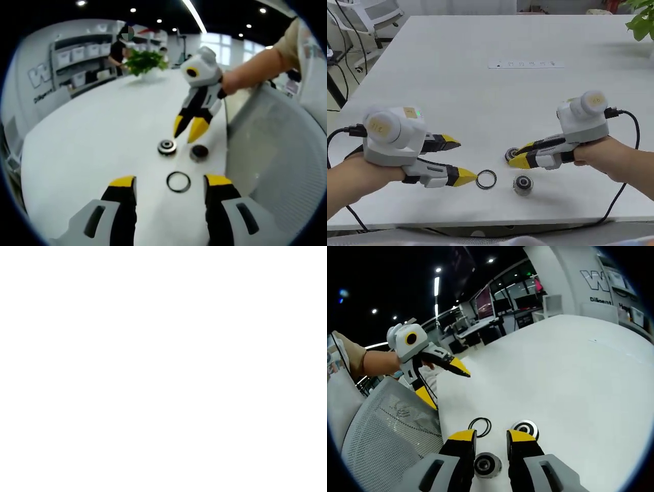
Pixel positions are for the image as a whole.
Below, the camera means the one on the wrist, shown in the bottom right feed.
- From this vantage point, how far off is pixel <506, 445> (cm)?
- 14.6 cm
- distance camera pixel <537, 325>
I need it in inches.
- 24.2 in
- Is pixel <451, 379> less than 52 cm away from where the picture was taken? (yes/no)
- Yes
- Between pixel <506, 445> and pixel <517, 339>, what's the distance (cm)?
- 47.5 cm
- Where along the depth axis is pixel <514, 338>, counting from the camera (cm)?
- 52.8 cm
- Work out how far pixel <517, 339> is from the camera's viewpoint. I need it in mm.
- 505 mm
